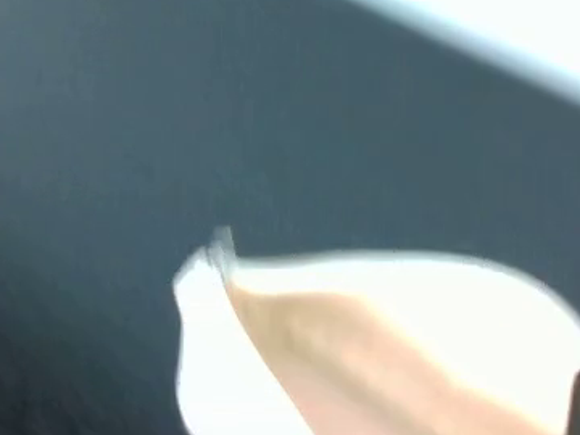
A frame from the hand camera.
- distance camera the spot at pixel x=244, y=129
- 41.3 cm
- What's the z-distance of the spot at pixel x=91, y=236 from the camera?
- 38.9 cm
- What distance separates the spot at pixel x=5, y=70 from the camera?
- 41.3 cm
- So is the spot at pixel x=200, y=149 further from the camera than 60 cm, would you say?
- No
